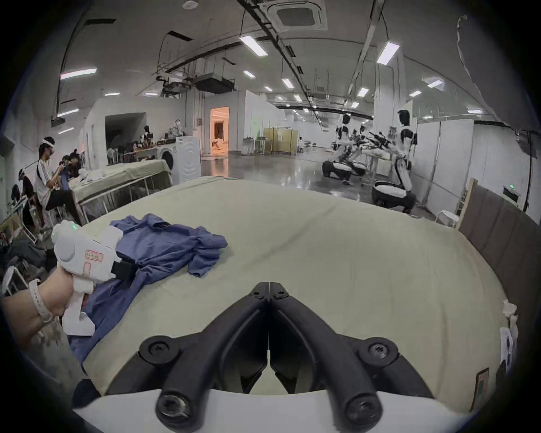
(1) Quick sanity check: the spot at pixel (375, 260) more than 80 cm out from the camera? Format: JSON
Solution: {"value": false}
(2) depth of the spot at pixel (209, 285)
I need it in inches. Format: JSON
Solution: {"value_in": 12}
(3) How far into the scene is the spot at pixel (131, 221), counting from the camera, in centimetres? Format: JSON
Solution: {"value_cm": 48}
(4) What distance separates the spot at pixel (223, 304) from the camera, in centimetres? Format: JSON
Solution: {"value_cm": 27}
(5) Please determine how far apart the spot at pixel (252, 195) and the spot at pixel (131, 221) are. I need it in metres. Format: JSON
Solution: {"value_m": 0.58}
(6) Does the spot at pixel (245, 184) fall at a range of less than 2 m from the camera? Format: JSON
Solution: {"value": true}
